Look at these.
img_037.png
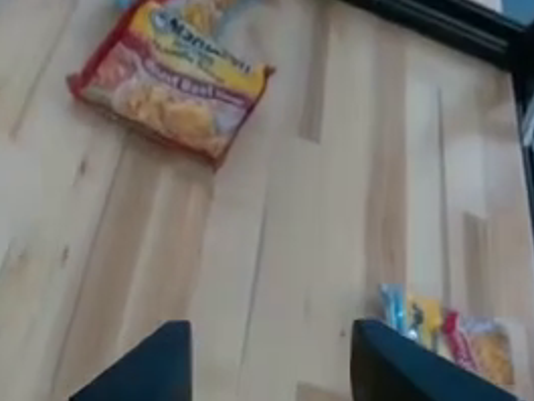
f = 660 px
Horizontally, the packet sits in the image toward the left.
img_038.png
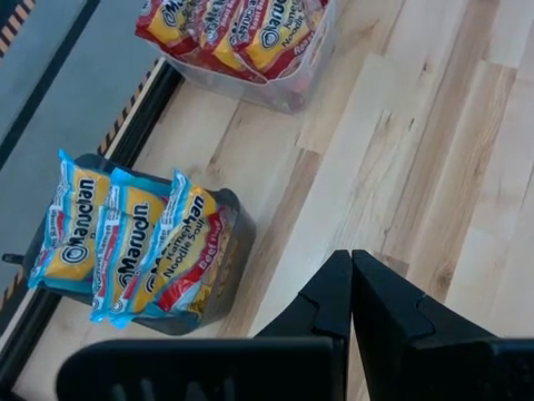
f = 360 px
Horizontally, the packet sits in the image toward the left.
